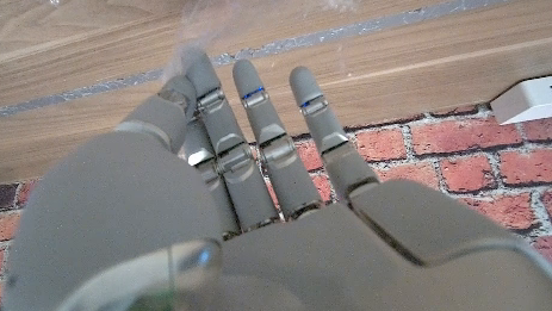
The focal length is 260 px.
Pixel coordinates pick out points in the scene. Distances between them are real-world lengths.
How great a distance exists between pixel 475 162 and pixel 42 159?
817mm

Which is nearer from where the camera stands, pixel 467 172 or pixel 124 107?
pixel 124 107

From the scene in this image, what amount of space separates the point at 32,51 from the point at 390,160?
1.851ft

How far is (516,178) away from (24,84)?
0.765 meters

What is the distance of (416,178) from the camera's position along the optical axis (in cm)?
53.8

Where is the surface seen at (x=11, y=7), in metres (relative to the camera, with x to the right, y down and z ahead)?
(-0.224, -0.116, 0.195)

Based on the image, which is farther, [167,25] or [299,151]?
[299,151]

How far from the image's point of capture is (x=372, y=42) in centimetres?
33.7

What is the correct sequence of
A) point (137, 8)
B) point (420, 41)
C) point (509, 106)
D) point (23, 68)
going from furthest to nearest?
point (509, 106)
point (420, 41)
point (23, 68)
point (137, 8)

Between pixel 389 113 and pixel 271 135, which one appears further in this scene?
pixel 389 113

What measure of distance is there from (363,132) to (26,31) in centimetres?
53.1

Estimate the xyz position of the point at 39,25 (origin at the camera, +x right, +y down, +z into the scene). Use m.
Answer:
(-0.216, -0.110, 0.215)

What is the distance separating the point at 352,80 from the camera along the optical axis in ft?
1.332

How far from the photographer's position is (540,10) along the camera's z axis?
0.348 metres

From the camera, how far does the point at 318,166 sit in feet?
1.789

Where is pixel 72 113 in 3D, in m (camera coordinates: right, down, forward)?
(-0.296, -0.056, 0.345)

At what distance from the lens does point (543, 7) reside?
345 millimetres

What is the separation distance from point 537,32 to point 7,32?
588mm

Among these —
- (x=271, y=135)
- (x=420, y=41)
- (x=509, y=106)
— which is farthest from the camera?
(x=509, y=106)

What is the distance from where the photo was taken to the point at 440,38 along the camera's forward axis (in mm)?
358

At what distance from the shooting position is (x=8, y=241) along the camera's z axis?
0.519 m

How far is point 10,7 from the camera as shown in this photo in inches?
7.69

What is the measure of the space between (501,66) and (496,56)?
35 mm
